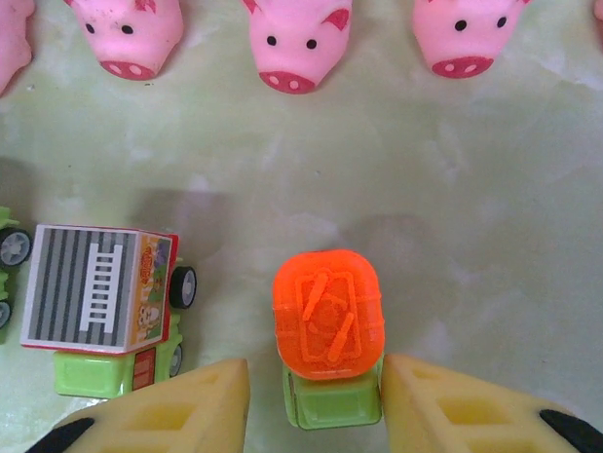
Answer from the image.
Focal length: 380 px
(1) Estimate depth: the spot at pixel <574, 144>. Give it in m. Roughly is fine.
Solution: 0.12 m
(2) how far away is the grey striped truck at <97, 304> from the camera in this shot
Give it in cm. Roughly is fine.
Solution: 9 cm
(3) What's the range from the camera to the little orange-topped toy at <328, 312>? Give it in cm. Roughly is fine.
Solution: 8 cm
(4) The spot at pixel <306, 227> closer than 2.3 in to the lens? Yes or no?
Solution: no
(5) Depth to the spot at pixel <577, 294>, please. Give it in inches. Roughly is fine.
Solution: 4 in
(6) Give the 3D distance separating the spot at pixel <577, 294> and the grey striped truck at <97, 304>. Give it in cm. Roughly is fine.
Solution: 13 cm
